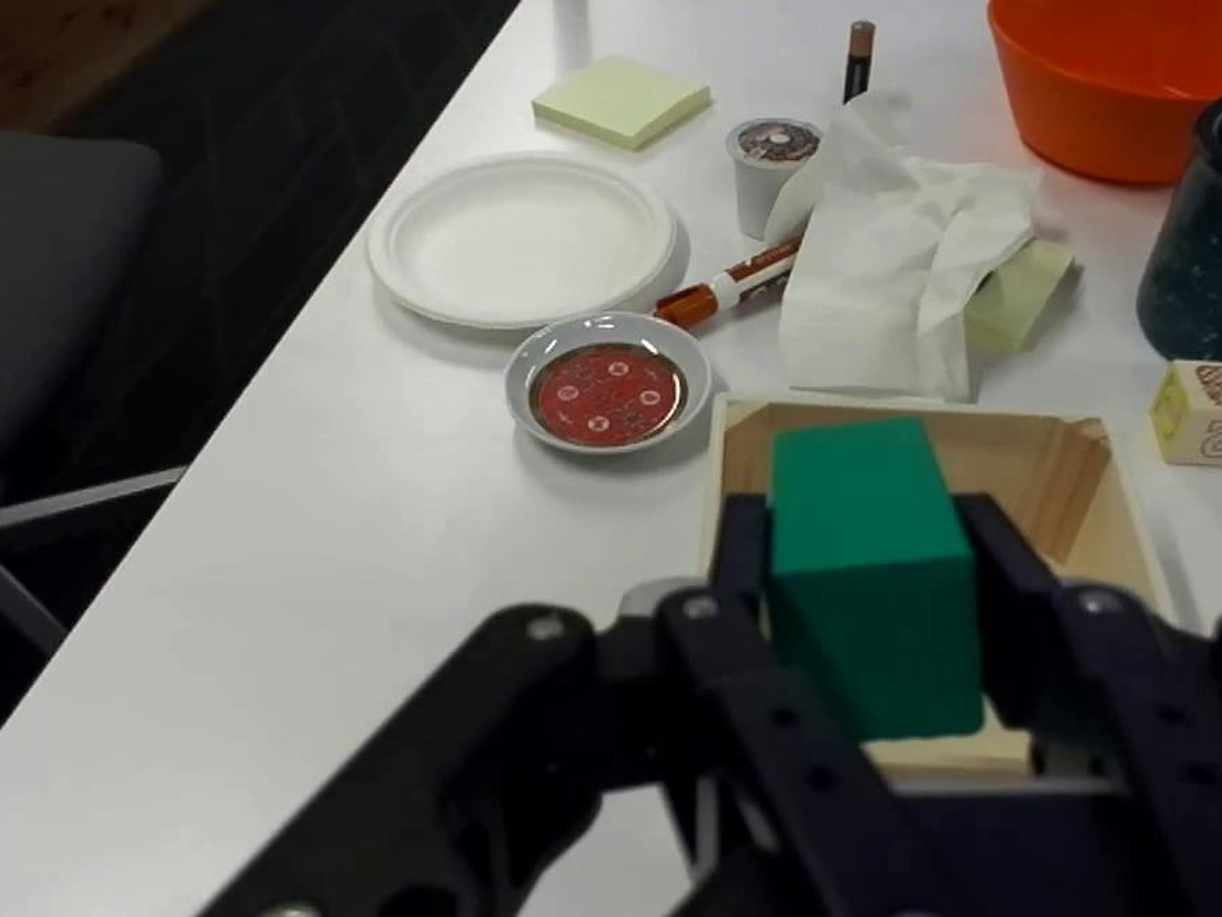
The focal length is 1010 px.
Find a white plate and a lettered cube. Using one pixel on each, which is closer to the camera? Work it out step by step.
White plate: pixel (522, 238), depth: about 51.3 cm
Lettered cube: pixel (1211, 413), depth: about 37.8 cm
Depths: 37.8 < 51.3
Closer: lettered cube
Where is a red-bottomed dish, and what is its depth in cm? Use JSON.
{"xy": [609, 394], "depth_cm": 42.6}
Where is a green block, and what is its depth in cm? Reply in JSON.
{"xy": [874, 572], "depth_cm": 14.4}
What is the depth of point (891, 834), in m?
0.078
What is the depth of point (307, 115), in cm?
216.6
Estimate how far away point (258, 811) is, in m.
0.304
